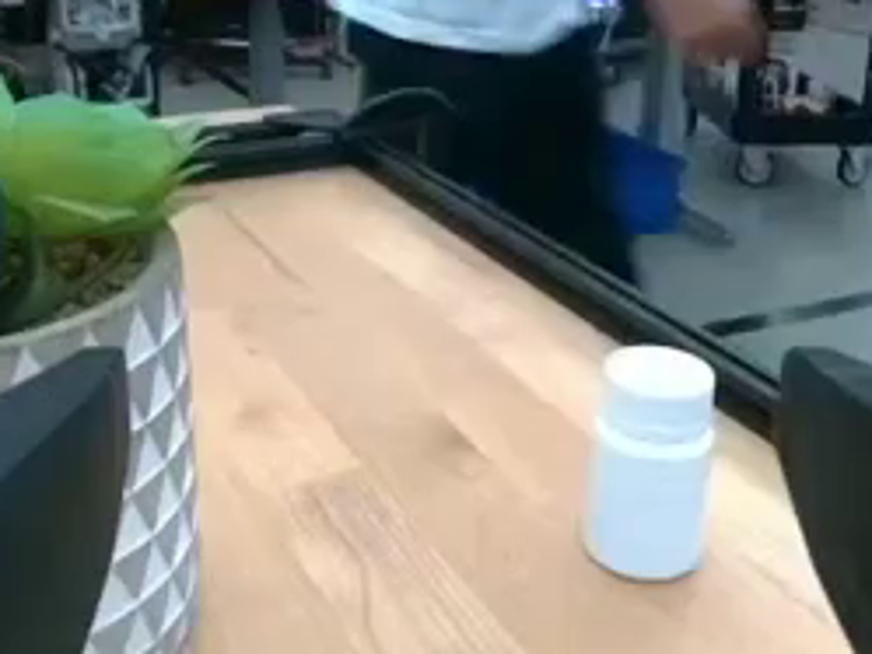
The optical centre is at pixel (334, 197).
Give me the signed offset of the bottle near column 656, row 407 from the camera along each of the axes x right, y up, z backward, in cm.
(10.1, -6.6, -36.1)

